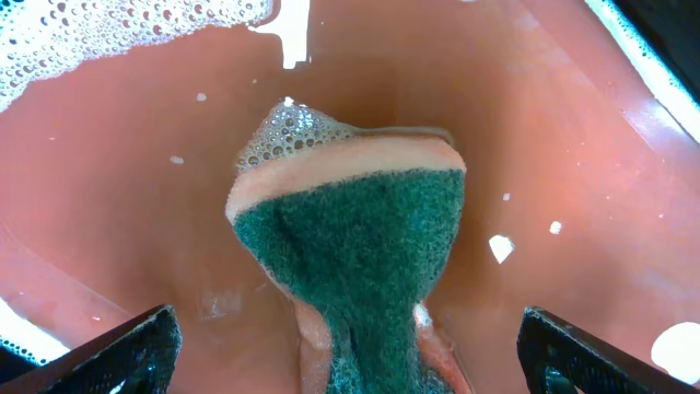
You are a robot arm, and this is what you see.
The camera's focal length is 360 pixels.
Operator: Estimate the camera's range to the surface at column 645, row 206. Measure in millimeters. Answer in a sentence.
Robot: Seen from the camera, the surface at column 645, row 206 lies at a depth of 99mm.
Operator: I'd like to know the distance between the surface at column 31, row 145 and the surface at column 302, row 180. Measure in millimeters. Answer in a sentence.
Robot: The distance separating the surface at column 31, row 145 and the surface at column 302, row 180 is roughly 73mm.
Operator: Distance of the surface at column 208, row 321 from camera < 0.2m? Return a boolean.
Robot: true
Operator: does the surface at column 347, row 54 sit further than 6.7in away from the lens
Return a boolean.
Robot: false
